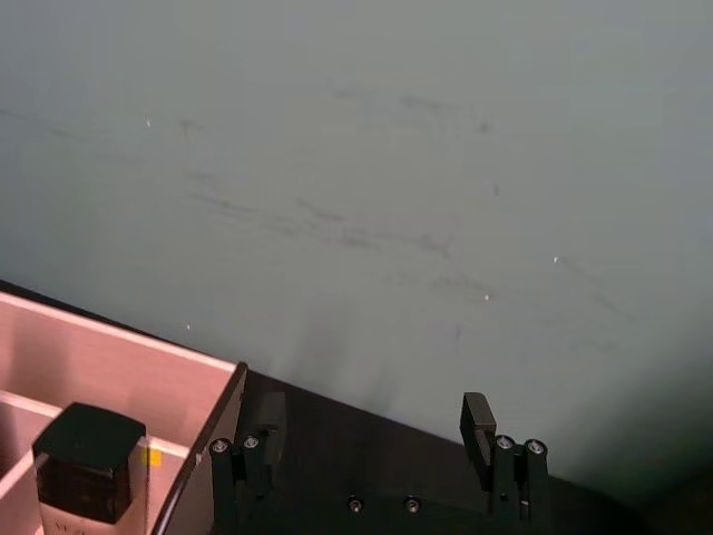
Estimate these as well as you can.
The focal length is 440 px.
- estimated 3D distance, the point at [420, 133] to the point at [205, 219]: 8in
- the point at [580, 192] depth: 13in
- the point at [420, 133] depth (from camera): 13in
- farthest of the point at [205, 219] and the point at [558, 90]: the point at [205, 219]
